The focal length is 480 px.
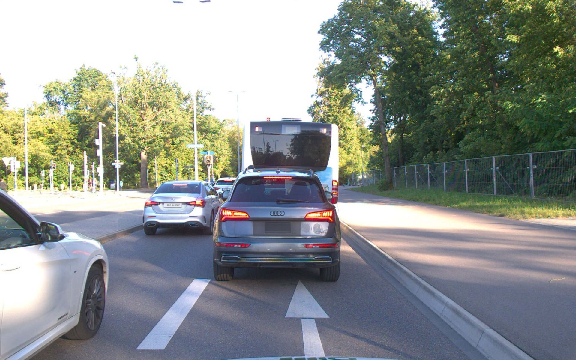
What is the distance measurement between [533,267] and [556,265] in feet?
1.24

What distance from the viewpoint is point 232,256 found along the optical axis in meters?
6.53

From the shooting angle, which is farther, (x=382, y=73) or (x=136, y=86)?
(x=136, y=86)

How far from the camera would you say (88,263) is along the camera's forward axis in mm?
4341

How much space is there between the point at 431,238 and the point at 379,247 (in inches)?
63.2

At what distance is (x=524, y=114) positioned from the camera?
20484 millimetres

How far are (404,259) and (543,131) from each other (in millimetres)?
14941

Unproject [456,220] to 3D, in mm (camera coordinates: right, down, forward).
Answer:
(4817, 1215, 14264)

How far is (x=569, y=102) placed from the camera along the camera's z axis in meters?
18.3

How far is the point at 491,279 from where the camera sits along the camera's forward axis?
21.1 ft

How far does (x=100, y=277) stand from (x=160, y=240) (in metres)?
7.30

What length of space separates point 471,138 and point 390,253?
70.7 ft

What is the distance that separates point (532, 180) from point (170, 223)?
15.2m

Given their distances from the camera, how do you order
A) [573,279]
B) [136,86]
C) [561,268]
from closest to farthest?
[573,279], [561,268], [136,86]

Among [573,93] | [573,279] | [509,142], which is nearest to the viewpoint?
[573,279]

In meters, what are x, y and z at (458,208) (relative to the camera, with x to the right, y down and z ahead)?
(6.49, 1.16, 18.92)

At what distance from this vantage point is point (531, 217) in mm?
14219

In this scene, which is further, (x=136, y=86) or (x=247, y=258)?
(x=136, y=86)

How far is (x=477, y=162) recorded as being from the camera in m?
30.0

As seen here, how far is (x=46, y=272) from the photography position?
3579 millimetres

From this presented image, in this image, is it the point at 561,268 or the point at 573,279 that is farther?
the point at 561,268

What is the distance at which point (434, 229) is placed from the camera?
12225 mm

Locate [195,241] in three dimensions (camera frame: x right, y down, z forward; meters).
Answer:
(-2.37, 1.50, 11.81)
